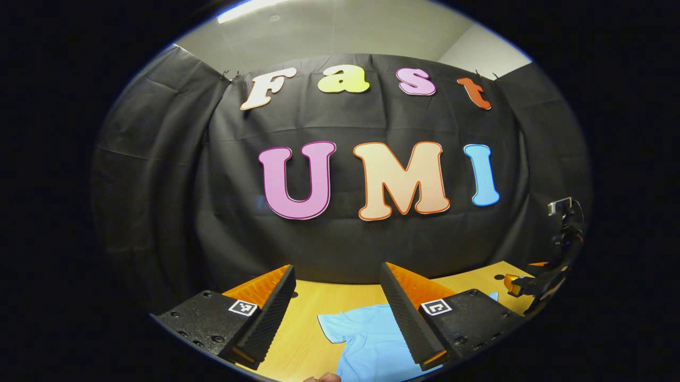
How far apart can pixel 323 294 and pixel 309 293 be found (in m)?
0.05

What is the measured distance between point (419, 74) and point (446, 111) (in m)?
0.33

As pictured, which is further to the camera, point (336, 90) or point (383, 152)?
point (336, 90)

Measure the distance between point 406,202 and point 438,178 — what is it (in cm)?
15.7

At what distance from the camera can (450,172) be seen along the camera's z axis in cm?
52.5

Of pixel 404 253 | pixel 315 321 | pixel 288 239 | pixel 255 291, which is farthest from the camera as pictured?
pixel 288 239

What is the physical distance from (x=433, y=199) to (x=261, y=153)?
693 millimetres

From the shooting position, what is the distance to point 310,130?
0.62 meters

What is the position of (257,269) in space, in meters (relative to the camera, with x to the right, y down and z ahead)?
(-0.357, 0.373, 0.604)

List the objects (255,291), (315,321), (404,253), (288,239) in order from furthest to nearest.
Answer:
(288,239)
(404,253)
(315,321)
(255,291)

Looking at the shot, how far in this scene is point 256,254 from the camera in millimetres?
615

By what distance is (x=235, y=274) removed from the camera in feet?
1.95

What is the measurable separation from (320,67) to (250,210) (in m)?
0.93

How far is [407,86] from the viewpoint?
1.998ft

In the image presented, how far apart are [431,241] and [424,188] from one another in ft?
0.72

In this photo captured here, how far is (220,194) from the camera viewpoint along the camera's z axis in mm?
644

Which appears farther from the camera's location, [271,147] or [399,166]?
[271,147]

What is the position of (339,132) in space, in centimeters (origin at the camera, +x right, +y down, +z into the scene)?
(-0.1, -26.1, 60.3)

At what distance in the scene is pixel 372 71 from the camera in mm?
646

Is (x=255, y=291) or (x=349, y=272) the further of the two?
(x=349, y=272)

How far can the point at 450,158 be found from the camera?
52.9 cm

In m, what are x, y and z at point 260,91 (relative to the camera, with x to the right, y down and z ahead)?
(-0.465, -0.679, 0.744)

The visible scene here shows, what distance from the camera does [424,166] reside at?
542 mm
